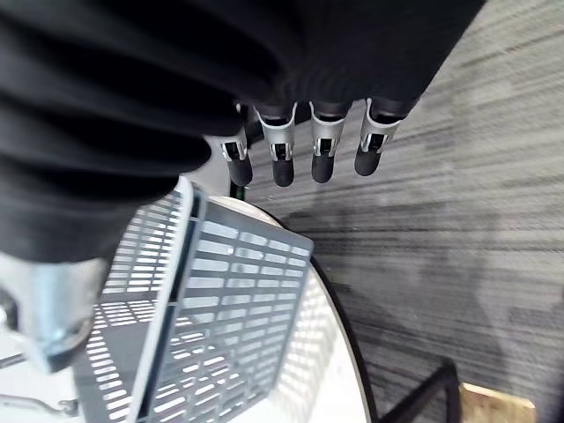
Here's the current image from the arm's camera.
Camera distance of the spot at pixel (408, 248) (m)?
0.543 m from the camera.

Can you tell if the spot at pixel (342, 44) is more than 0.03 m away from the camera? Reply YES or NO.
YES

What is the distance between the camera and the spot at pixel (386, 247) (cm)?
About 56.9 cm.

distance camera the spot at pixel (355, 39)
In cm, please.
I'd say 6.3 cm.

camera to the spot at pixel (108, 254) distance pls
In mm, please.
Somewhere near 90 mm.

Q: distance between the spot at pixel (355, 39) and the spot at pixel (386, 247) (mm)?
560 mm

